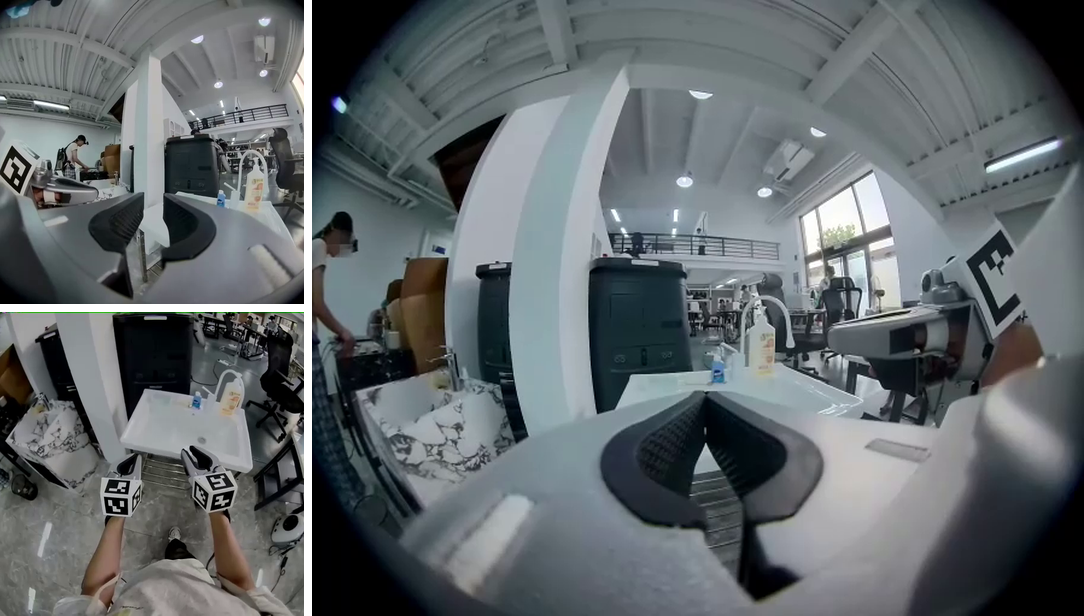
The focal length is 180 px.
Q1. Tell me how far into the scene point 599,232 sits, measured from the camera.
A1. Looks like 2.62 m.

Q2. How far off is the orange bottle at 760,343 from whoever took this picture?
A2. It's 0.73 m away.

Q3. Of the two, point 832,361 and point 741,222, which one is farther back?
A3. Point 741,222, by depth.

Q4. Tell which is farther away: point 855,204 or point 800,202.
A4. point 800,202

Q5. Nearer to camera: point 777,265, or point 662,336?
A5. Point 662,336 sits closer.

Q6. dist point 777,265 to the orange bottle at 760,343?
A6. Somewhere around 6.62 m.

